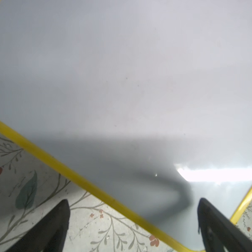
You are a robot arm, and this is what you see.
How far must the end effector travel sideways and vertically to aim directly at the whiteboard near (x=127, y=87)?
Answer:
Left by 0 cm / up by 7 cm.
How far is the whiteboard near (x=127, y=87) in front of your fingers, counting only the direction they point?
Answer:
3 cm.
